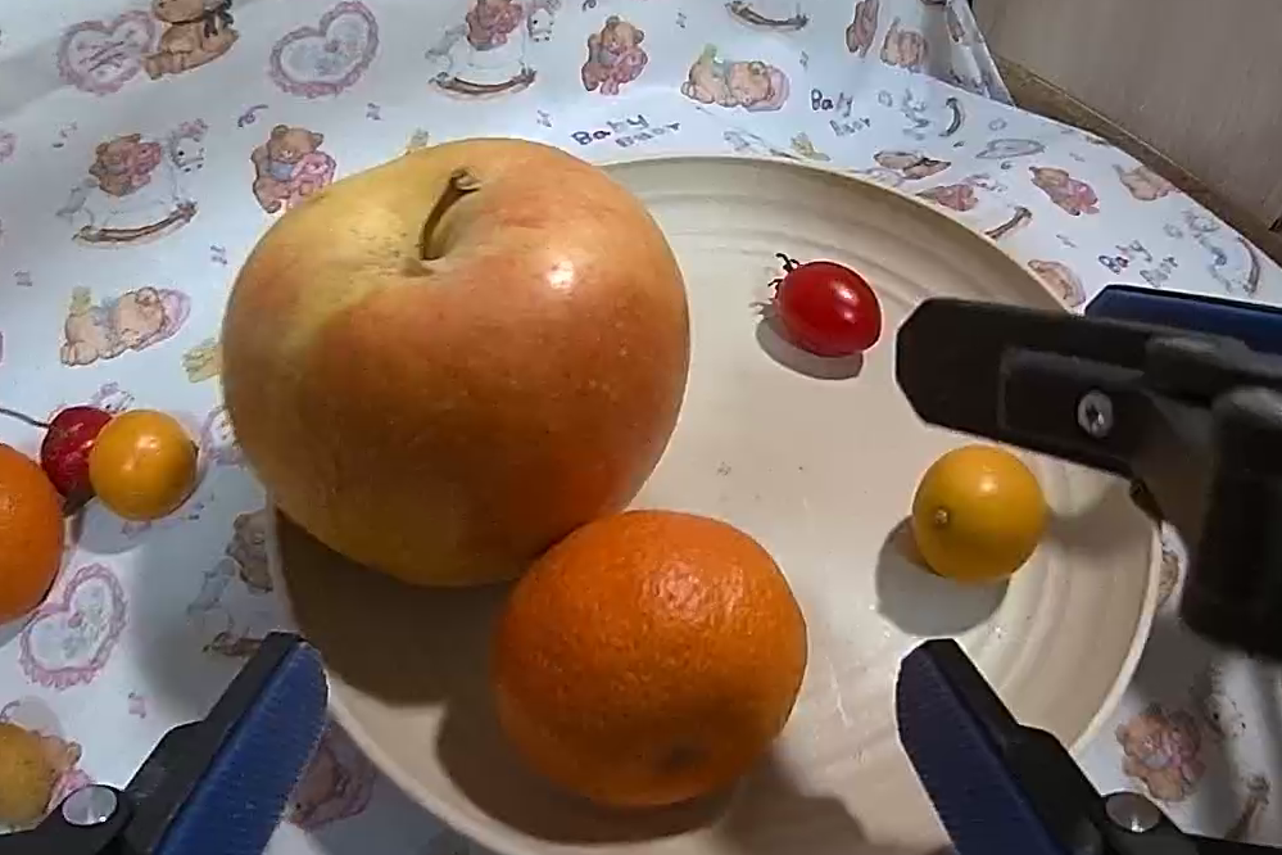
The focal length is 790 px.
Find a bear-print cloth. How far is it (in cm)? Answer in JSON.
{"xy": [55, 204], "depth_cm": 19.2}
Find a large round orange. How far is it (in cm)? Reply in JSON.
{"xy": [647, 645], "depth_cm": 10.8}
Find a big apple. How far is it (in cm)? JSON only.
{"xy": [454, 349], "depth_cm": 10.9}
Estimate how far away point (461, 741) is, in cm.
13.3
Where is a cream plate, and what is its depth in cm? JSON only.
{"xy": [803, 453], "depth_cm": 18.1}
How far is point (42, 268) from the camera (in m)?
0.20
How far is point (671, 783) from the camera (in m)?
0.11
